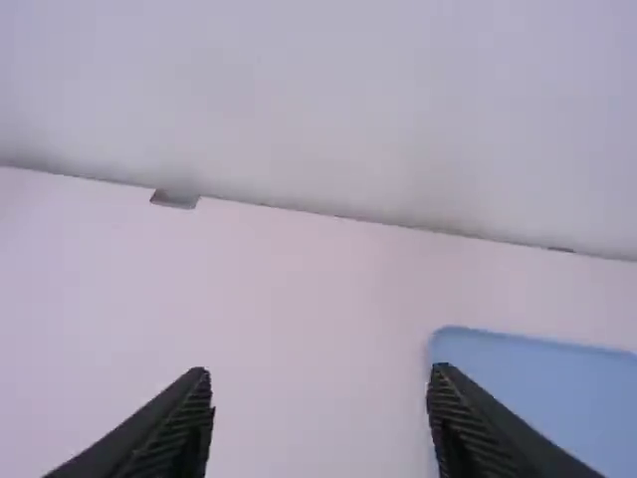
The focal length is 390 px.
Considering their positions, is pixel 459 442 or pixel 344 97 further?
pixel 344 97

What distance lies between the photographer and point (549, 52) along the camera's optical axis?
1.329 ft

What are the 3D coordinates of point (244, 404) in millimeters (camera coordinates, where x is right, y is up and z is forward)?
(-73, -155, 374)

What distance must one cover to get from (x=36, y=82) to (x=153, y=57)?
6.93 inches

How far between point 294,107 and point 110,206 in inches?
11.40

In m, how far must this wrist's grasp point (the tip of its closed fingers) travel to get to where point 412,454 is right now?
0.319

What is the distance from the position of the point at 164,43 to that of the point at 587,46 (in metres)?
0.458

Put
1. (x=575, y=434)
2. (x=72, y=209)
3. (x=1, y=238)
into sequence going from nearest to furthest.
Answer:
1. (x=575, y=434)
2. (x=1, y=238)
3. (x=72, y=209)

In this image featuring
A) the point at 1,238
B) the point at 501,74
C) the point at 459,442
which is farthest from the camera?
the point at 1,238

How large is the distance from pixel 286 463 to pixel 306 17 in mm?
440

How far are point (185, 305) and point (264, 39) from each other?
0.311 meters

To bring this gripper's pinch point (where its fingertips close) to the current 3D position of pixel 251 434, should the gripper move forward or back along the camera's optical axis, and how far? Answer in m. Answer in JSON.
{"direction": "forward", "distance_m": 0.262}

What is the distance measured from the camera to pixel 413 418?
0.380 meters

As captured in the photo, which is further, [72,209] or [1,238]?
[72,209]

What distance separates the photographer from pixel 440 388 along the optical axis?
8.5 centimetres

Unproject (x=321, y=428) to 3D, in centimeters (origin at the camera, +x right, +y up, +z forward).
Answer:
(0.2, -17.4, 36.6)

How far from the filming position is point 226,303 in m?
0.450

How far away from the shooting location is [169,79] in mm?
477

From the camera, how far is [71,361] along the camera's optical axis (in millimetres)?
386

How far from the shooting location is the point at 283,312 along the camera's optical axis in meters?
0.449

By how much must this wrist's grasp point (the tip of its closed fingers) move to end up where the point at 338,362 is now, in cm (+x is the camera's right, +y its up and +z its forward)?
(2.0, -9.1, 31.8)

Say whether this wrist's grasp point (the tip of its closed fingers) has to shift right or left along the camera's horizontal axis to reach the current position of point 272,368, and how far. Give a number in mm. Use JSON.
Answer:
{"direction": "left", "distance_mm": 50}

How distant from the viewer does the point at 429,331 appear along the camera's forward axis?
17.76 inches

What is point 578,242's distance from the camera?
57.2cm

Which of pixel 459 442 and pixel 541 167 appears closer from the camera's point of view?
pixel 459 442

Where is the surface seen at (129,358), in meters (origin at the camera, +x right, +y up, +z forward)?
(-0.193, -0.117, 0.394)

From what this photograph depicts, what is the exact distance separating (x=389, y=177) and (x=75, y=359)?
42.5cm
